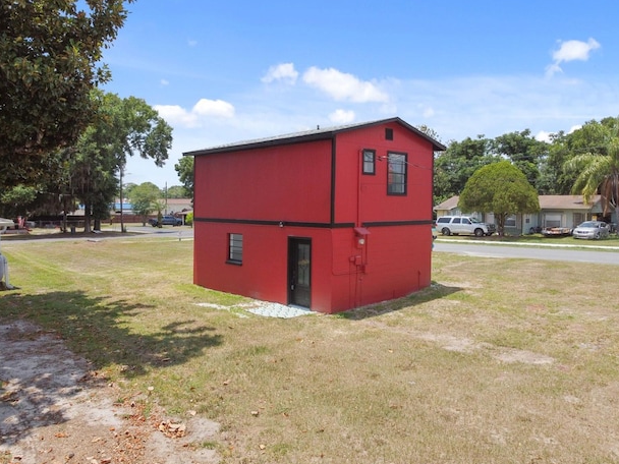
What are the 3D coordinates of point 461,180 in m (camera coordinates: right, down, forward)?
(18.38, -6.21, 54.69)

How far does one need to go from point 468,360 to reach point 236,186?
8550 mm

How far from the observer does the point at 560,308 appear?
1155 cm

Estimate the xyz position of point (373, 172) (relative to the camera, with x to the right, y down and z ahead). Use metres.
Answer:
(1.71, -1.60, 12.17)

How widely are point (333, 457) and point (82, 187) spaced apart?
4249 centimetres

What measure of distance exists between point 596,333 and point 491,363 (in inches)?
134

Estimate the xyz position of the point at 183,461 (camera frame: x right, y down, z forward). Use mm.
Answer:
(-1250, 2283, 4471)

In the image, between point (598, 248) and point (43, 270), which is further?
point (598, 248)

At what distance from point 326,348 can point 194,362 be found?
2373 mm

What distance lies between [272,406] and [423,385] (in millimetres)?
2225

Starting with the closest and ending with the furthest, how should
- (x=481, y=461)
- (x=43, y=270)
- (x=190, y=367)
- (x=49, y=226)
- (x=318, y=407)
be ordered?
(x=481, y=461), (x=318, y=407), (x=190, y=367), (x=43, y=270), (x=49, y=226)

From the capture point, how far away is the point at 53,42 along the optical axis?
8.79m

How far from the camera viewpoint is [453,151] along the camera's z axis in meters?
58.3

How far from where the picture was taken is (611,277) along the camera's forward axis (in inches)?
644

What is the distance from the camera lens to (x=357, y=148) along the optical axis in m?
11.6

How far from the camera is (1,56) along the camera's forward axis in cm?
759

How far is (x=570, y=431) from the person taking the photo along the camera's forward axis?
5088 millimetres

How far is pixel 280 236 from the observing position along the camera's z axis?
40.2 feet

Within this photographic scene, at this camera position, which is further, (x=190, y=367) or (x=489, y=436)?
(x=190, y=367)

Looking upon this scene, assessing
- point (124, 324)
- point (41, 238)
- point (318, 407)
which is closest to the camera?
point (318, 407)

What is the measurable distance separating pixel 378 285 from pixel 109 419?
841 centimetres

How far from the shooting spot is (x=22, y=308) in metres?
11.4

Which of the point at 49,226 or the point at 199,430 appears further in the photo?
the point at 49,226
